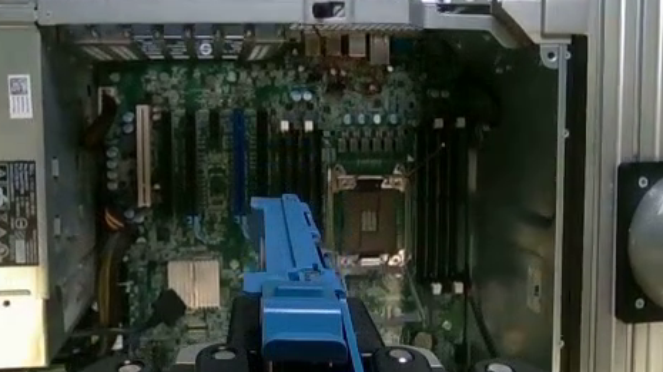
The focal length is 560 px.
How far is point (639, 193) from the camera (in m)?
0.545
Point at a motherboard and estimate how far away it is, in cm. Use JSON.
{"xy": [355, 136], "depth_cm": 50.2}
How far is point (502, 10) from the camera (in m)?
0.358
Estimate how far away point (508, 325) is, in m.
0.444
